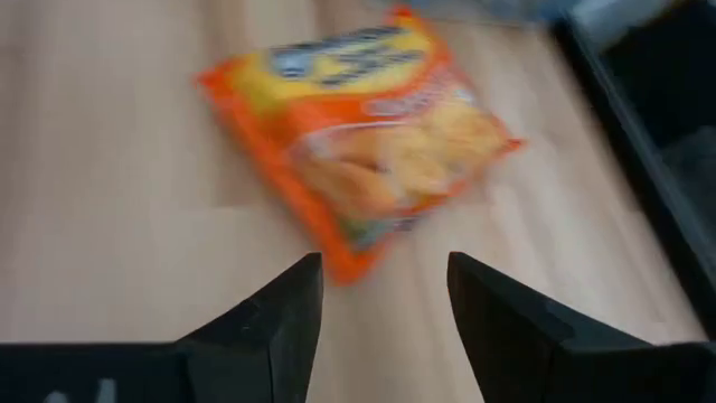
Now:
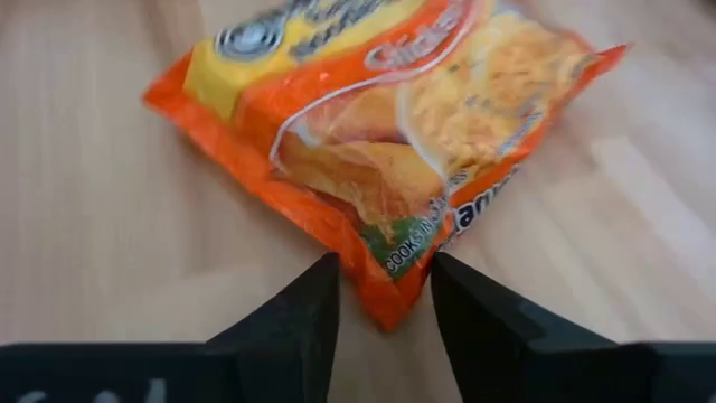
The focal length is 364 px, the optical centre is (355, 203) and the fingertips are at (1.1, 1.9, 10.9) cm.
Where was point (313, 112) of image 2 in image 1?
[325, 132]
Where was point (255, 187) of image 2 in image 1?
[272, 168]
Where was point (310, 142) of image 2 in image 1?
[319, 152]
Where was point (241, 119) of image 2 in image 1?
[271, 120]
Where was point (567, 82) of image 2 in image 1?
[488, 155]
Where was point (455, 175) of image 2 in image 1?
[408, 199]
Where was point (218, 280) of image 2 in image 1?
[225, 217]
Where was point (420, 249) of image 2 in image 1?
[377, 238]
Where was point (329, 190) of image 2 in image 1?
[322, 189]
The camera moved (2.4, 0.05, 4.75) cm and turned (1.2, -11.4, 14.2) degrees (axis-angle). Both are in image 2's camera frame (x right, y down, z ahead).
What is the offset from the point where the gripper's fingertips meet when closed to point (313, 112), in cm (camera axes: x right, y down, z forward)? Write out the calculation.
Match in image 1: (325, 132)
Lens distortion: small
Corrected for the turn = (325, 132) rotated by (-1.2, 11.4, -14.2) degrees = (381, 140)
Disparity in x = 381 - 313 = 68 px
Pixels from centre = 381 - 355 = 26 px
Depth = (focal length * move right - pixels from centre * move ahead) / disparity = (364 * 2.4 - 26 * 4.75) / 68 = (873.6 - 123.5) / 68 = 750.1 / 68 = 11.0 cm
Right of the camera = (x - centre x) * depth / focal length = (313 - 355) * 11.0 / 364 = -1.3 cm
Down from the camera = (y - centre y) * depth / focal length = (112 - 203) * 11.0 / 364 = -2.8 cm
Offset = (right, down, depth) - fingertips = (-1.3, -2.8, 11.0) - (1.1, 1.9, 10.9) = (-2.4, -4.7, 0.1) cm
If I closed now, would that point be between the fingertips? no
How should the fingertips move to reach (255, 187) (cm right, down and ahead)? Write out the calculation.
Match in image 1: (272, 168)
Lens distortion: small
Corrected for the turn = (272, 168) rotated by (-1.2, 11.4, -14.2) degrees = (340, 188)
Disparity in x = 340 - 255 = 85 px
Pixels from centre = 340 - 355 = -15 px
Depth = (focal length * move right - pixels from centre * move ahead) / disparity = (364 * 2.4 - (-15) * 4.75) / 85 = (873.6 - (-71.25)) / 85 = 944.85 / 85 = 11.1 cm
Right of the camera = (x - centre x) * depth / focal length = (255 - 355) * 11.1 / 364 = -3.0 cm
Down from the camera = (y - centre y) * depth / focal length = (187 - 203) * 11.1 / 364 = -0.5 cm
Offset = (right, down, depth) - fingertips = (-3.0, -0.5, 11.1) - (1.1, 1.9, 10.9) = (-4.1, -2.4, 0.2) cm
If I closed now, would that point be between the fingertips? no
